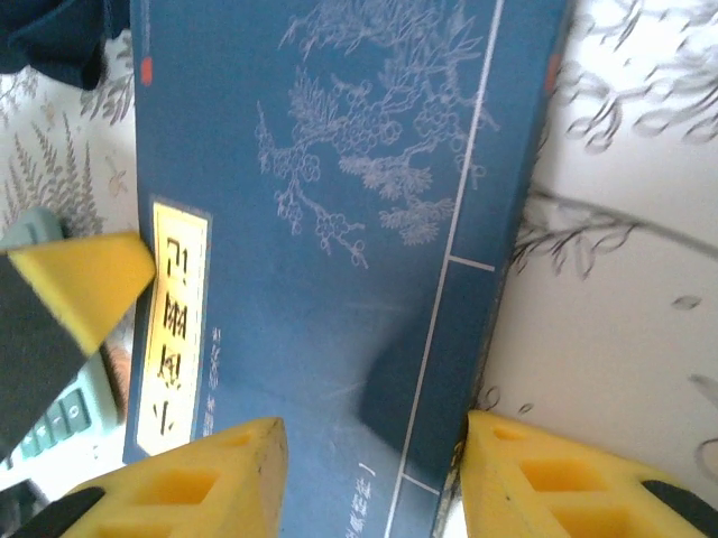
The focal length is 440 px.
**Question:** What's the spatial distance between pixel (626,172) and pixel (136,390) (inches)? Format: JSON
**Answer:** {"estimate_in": 6.6}

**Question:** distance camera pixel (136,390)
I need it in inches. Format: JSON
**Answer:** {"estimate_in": 6.4}

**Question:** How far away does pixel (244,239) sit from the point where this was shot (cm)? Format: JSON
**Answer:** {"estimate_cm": 11.9}

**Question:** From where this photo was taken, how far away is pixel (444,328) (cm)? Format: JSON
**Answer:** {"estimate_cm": 8.6}

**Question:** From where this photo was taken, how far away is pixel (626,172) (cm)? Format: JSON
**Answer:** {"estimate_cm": 7.1}

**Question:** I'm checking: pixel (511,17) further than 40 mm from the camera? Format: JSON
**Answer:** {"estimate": true}

